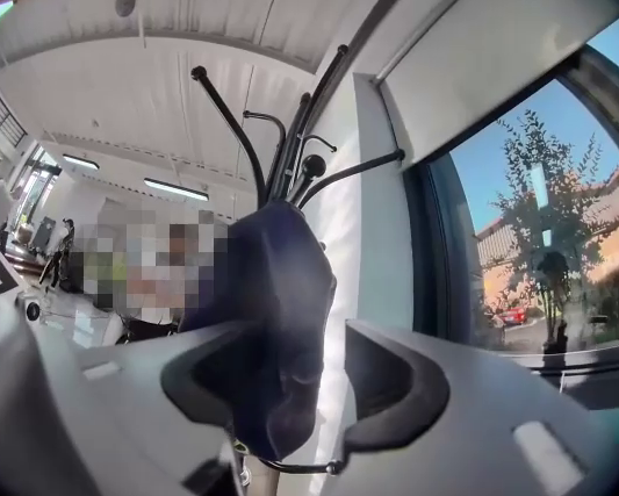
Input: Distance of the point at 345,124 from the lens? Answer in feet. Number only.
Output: 2.4
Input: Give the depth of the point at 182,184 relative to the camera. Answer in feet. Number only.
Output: 7.9
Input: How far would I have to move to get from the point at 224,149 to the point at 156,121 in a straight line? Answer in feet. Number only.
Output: 3.2
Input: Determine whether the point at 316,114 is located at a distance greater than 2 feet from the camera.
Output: yes
